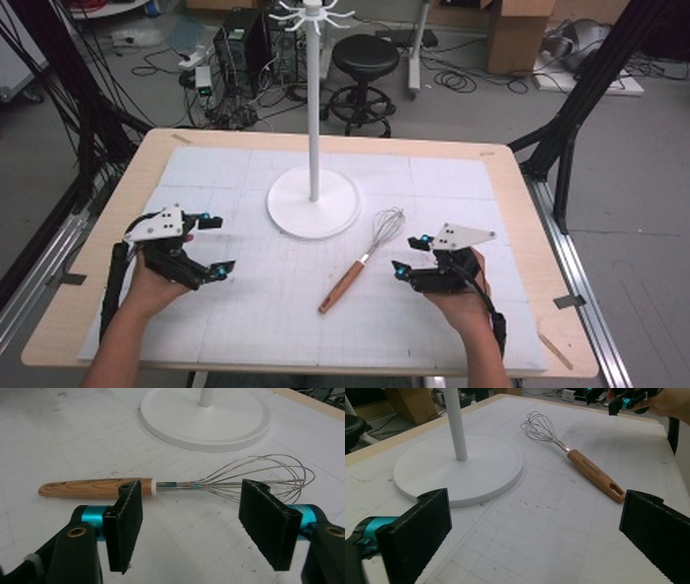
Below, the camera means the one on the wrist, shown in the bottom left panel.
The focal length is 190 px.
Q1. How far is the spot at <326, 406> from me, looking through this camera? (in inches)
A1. 13.6 inches.

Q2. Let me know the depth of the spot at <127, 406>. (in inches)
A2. 12.8 inches.

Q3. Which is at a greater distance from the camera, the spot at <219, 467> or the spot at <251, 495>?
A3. The spot at <219, 467>.

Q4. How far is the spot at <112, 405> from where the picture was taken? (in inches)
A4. 12.9 inches.

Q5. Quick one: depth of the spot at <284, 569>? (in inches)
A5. 2.9 inches.

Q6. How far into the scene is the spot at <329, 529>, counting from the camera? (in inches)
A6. 2.6 inches.

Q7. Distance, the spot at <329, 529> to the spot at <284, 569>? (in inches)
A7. 0.9 inches.

